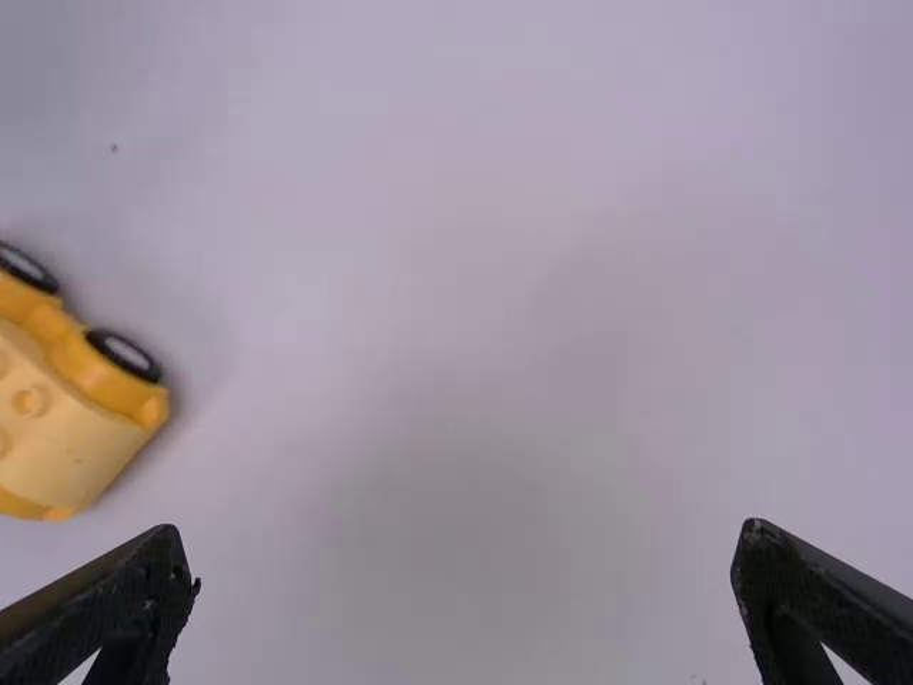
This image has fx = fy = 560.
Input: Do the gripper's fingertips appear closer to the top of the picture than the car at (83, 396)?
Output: No.
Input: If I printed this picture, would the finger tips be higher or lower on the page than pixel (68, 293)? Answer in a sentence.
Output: The finger tips are lower in the picture.
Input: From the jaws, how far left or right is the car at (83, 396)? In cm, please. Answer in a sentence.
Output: The side offset from the fingertips to the car at (83, 396) works out to 11.9 centimetres left.
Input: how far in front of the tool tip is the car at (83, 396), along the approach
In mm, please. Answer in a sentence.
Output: In the gripper's forward direction, the gap from the tips to the car at (83, 396) measures 80 millimetres.
